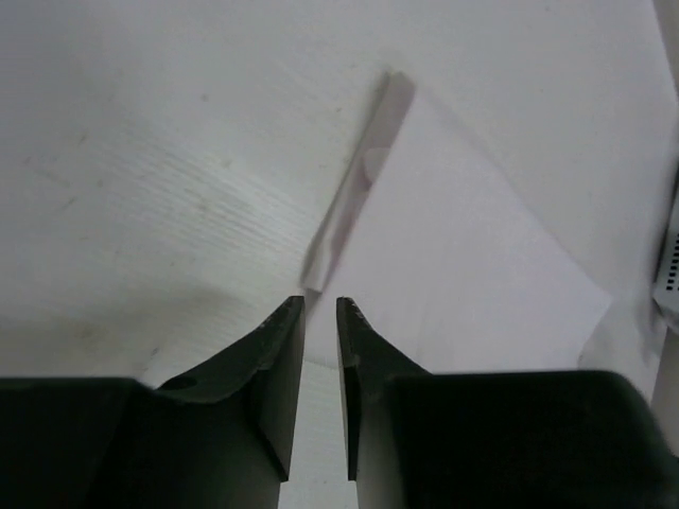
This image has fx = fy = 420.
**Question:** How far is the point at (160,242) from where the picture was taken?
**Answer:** 154 mm

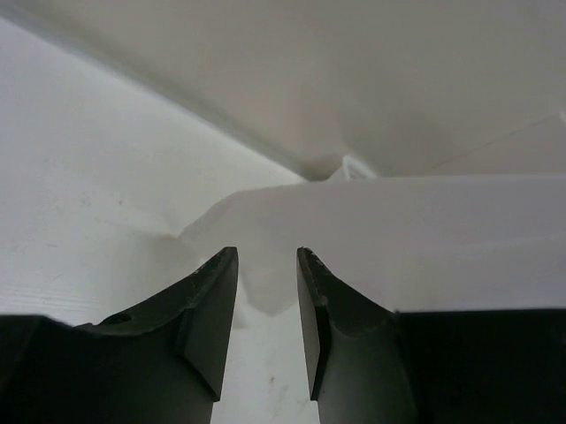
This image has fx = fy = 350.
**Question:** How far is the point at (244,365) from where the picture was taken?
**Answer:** 499 mm

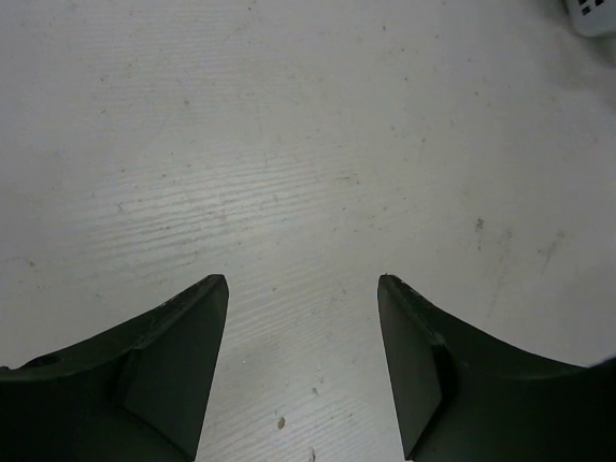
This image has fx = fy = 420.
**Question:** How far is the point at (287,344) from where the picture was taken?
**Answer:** 227 mm

